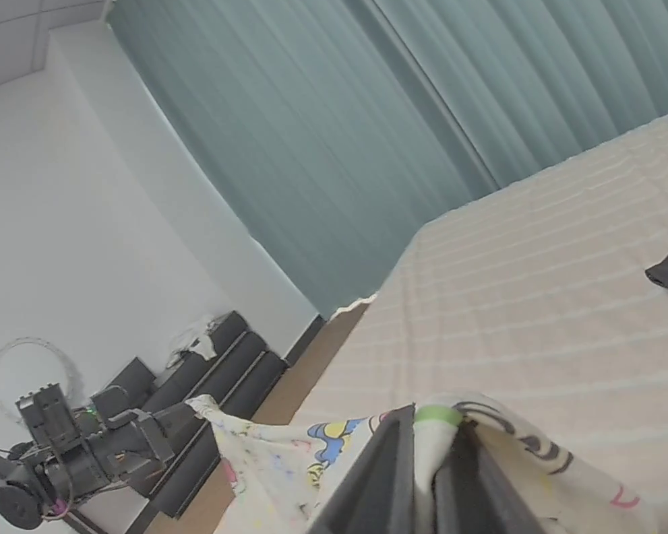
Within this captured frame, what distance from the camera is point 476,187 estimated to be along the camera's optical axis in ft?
4.81

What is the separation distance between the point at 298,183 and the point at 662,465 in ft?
6.55

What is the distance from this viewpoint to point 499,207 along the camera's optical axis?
1.07 metres

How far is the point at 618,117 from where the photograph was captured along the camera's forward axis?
0.97 meters

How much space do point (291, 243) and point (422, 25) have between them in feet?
5.11

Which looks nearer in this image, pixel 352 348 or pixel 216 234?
pixel 352 348

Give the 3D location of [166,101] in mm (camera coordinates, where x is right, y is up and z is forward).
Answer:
(-1224, 1110, 2241)

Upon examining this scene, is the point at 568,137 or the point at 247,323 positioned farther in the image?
the point at 247,323

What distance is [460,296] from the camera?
821 mm

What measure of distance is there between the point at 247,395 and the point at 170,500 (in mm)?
770

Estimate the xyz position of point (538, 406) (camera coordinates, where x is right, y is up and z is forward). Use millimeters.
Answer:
(278, -206, 423)

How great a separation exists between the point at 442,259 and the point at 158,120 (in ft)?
7.41

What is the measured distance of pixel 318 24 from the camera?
140.0 centimetres

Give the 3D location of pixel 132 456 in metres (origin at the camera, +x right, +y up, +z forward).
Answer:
(-0.227, -0.207, 0.348)

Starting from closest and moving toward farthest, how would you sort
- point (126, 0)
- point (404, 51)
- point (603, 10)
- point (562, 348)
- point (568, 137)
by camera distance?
point (562, 348)
point (603, 10)
point (568, 137)
point (404, 51)
point (126, 0)

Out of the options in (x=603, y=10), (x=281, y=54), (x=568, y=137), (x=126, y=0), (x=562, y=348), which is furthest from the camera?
(x=126, y=0)

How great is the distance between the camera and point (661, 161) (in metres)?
0.58

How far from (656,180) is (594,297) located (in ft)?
1.22

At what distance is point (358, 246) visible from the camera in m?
2.08

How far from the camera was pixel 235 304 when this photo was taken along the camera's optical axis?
2344mm

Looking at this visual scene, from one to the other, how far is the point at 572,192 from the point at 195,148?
232.3 cm

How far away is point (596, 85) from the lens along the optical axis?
95.9cm

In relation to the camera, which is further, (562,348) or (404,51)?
(404,51)
